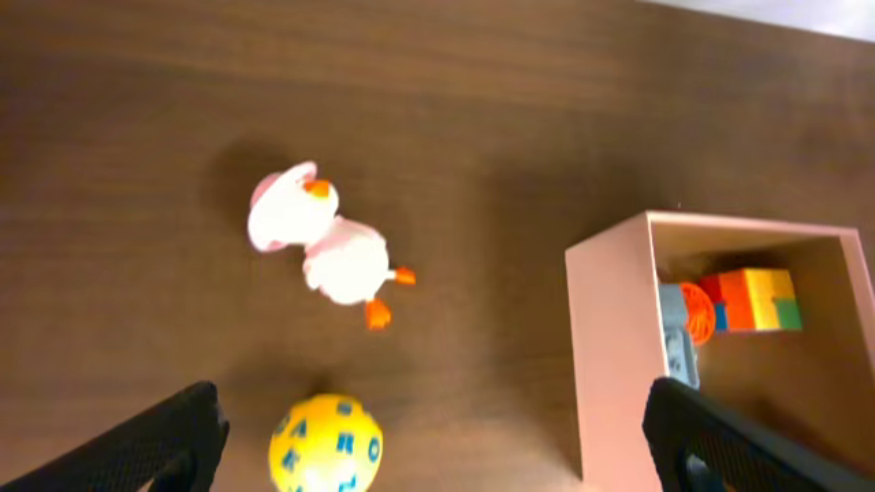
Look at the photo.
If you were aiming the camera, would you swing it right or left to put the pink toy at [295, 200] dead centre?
left
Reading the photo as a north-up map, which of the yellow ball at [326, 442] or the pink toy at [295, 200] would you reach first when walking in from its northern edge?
the pink toy
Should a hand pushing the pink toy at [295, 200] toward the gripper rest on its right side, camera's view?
no
